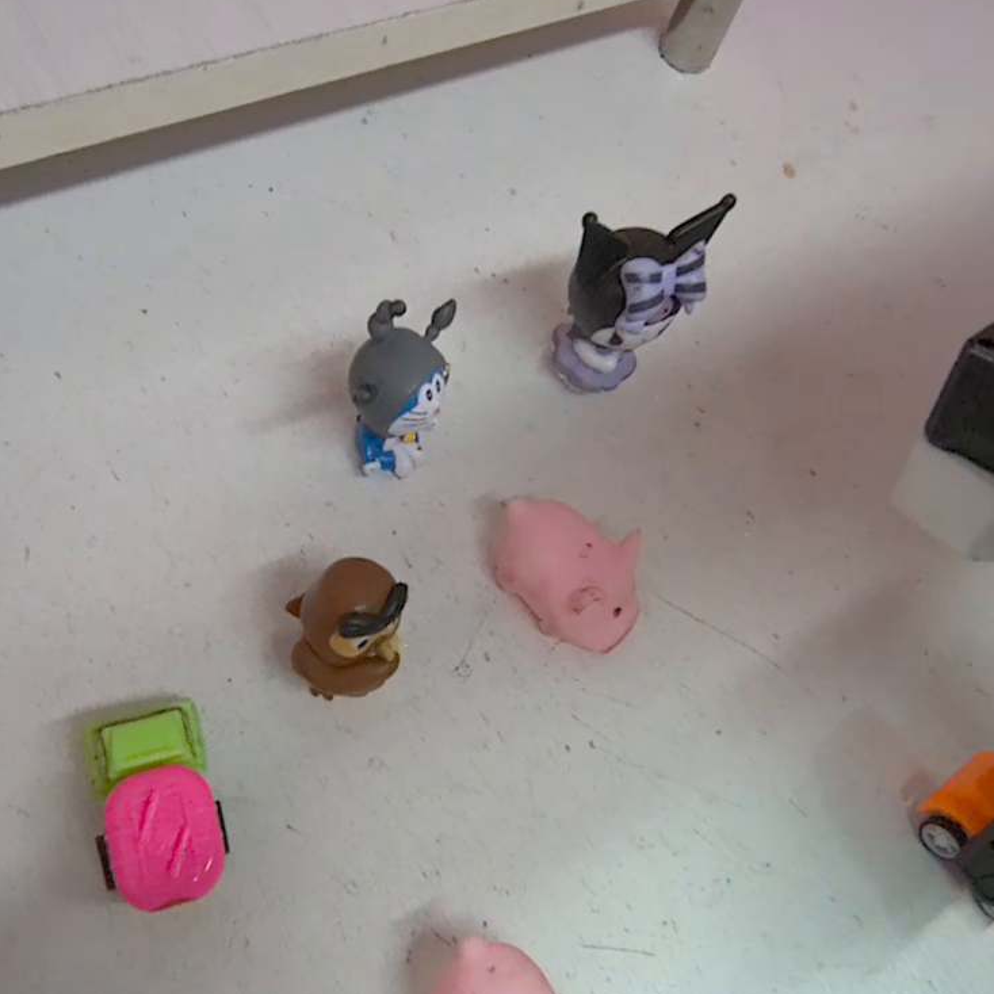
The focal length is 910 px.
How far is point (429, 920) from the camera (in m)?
0.239
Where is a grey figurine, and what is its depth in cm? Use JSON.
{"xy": [397, 371], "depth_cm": 25.7}
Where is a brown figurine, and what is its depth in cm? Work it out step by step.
Position in the image: (352, 608)
Opposite edges: (346, 558), (346, 695)
Apparent span = 695 - 558 = 137 px
Physical span ≈ 3.3 cm
Depth = focal length * physical span / apparent span = 910 * 3.3 / 137 = 21.9 cm
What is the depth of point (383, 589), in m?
0.227
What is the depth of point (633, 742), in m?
0.270
